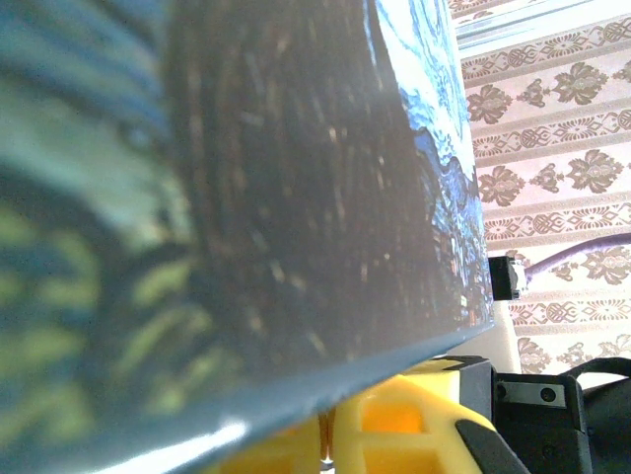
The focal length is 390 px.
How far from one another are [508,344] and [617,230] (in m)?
0.523

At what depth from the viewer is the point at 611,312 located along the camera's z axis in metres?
0.575

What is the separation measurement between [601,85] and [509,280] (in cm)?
58.6

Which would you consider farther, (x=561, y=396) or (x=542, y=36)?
(x=542, y=36)

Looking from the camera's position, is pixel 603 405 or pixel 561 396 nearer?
pixel 561 396

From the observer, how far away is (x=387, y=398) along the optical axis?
0.234 feet

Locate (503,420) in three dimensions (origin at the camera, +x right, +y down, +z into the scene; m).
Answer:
(0.082, 0.081, 0.170)

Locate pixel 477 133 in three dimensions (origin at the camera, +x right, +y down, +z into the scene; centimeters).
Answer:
(27.2, -17.7, 65.4)

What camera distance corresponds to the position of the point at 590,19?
23.43 inches

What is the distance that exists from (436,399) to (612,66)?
736 millimetres

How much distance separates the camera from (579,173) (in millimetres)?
598

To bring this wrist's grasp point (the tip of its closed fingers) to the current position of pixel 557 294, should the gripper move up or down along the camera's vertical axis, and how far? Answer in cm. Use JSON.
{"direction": "down", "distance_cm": 5.6}

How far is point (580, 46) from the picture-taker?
60.4cm

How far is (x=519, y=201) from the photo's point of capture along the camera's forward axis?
0.626m

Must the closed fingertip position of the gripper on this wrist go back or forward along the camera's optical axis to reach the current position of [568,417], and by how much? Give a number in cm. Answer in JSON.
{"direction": "forward", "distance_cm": 6.4}

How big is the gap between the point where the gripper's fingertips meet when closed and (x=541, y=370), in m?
0.642

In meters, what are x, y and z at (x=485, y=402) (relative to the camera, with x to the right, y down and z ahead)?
(0.065, 0.064, 0.148)

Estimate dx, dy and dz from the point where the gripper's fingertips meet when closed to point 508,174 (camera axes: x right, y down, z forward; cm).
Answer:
(31.3, -13.9, 54.0)

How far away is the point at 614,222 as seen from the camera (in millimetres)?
579

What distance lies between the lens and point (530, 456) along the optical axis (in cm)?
15.6

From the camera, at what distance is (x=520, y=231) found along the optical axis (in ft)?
2.048

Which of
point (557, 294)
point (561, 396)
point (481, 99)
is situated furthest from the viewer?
point (481, 99)

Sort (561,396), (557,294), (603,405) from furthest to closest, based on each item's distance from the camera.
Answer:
(557,294) > (603,405) > (561,396)

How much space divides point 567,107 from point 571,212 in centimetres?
16.9

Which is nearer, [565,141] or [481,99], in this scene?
[565,141]

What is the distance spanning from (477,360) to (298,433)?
11.7 cm

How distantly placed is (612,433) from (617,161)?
54.3 centimetres
